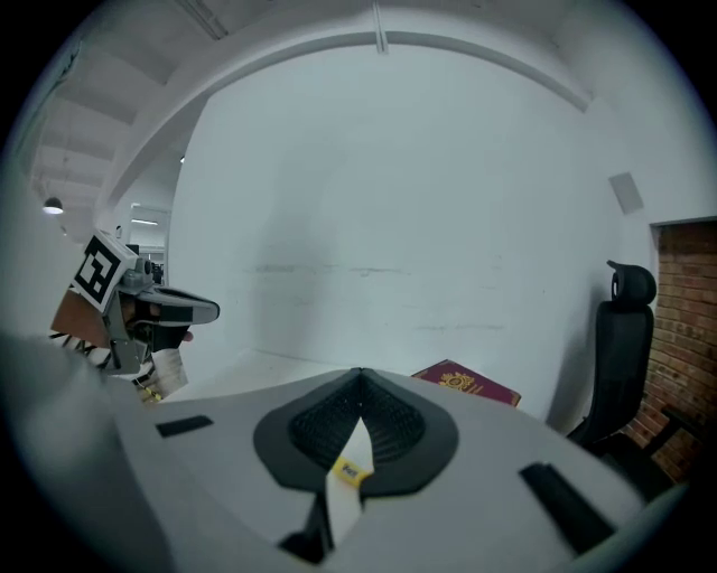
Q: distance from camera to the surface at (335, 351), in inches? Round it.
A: 19 in
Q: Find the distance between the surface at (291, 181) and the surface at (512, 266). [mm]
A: 724 mm
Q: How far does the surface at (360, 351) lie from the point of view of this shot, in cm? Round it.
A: 48 cm
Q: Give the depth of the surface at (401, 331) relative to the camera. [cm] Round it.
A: 46 cm
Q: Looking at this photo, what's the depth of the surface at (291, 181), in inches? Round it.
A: 18 in
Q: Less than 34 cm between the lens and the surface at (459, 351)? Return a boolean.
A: false
